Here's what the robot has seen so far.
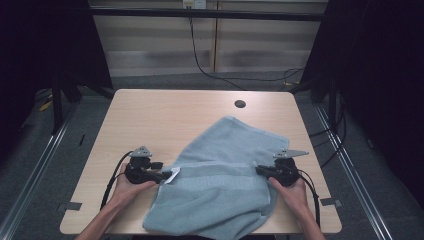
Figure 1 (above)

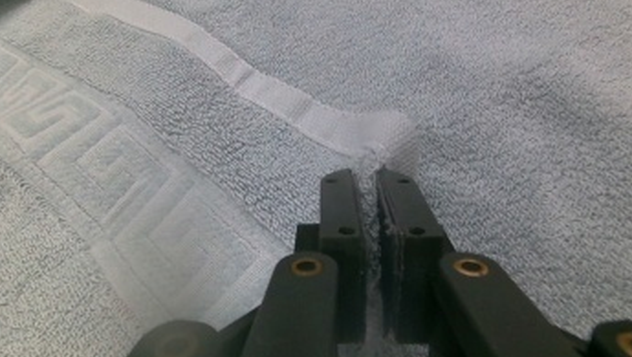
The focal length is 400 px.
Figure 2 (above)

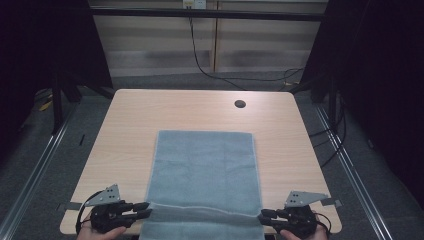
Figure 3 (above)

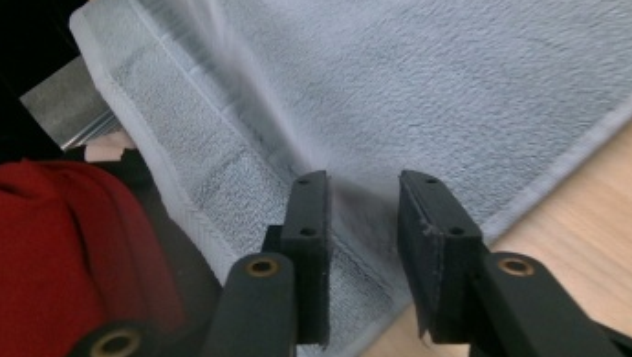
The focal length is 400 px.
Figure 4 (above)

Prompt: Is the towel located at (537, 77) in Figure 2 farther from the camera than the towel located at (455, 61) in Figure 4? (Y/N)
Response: N

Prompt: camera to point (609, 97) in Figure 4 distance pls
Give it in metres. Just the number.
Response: 0.163

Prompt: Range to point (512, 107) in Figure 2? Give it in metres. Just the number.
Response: 0.147

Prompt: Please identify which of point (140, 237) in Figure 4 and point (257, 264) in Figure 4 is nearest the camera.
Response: point (257, 264) in Figure 4

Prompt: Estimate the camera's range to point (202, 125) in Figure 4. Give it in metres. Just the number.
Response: 0.226

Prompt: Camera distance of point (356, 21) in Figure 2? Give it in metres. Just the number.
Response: 0.196

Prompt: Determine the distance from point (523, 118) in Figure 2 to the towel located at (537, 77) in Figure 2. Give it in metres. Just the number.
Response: 0.020

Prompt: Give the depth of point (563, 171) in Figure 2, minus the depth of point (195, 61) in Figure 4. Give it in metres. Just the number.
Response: -0.118

